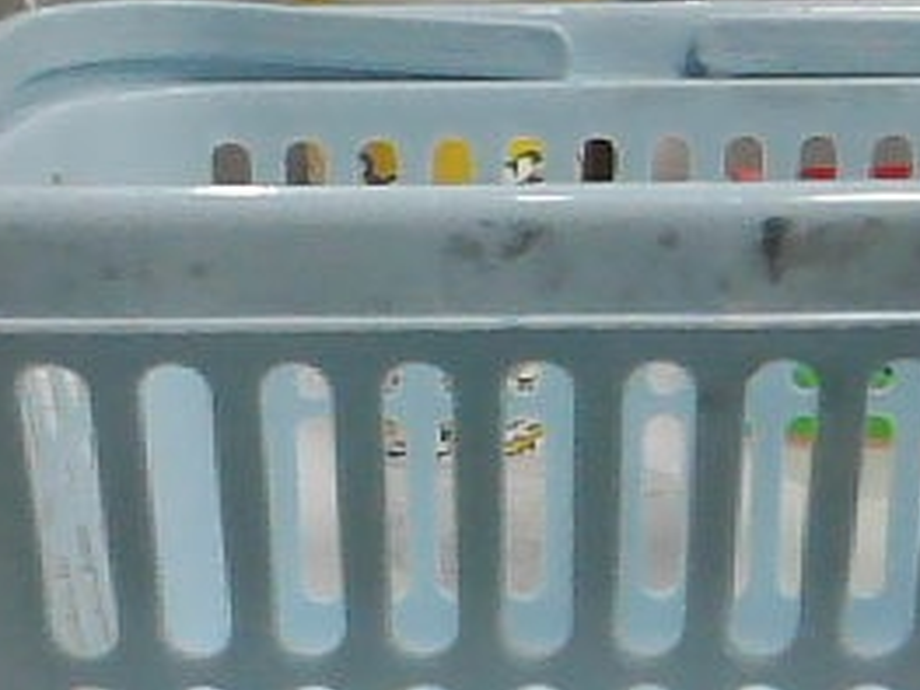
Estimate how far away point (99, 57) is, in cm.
43.2
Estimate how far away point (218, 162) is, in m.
0.446
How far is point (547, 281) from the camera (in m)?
0.241
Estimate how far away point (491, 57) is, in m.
0.442
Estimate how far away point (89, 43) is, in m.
0.428
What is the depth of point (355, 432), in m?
0.273
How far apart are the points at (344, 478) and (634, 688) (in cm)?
6.1
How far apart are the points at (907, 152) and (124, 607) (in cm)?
25.7
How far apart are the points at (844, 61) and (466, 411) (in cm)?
22.0
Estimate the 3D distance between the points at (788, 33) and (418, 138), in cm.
9.9
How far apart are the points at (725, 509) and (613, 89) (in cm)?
20.2
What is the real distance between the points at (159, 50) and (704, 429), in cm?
23.6
